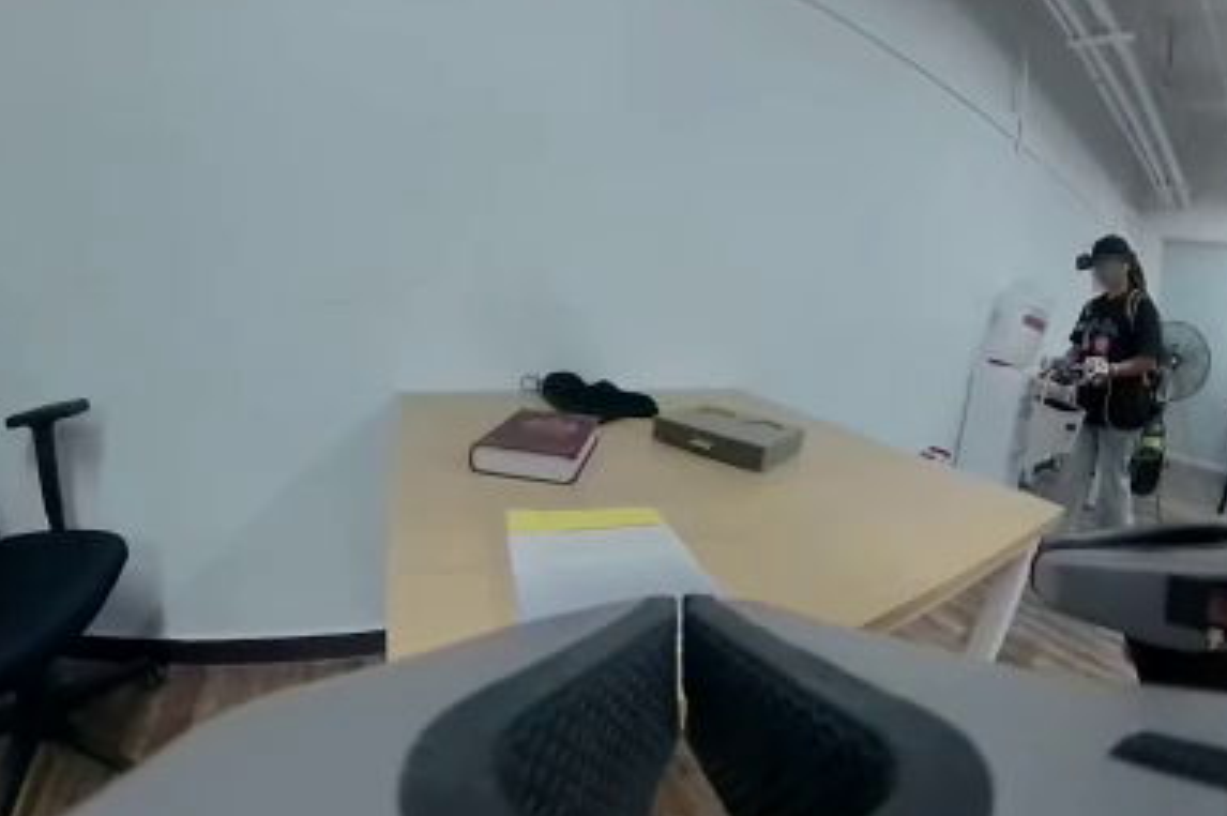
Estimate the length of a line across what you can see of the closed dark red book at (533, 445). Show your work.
True size ≈ 16.5 cm
Edges: (481, 439), (589, 452)
Size in pixels = √((589 - 481)² + (452 - 439)²) = 109 px
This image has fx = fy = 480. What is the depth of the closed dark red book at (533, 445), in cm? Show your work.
Distance from the camera = focal length × true size / size in pixels = 480 × 16.5 / 109 = 72.7 cm
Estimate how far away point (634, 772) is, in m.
0.080
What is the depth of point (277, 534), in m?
0.955
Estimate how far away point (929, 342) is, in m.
2.095
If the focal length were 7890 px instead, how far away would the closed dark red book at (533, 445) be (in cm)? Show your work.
Distance from the camera = focal length × true size / size in pixels = 7890 × 16.5 / 109 = 1194.4 cm
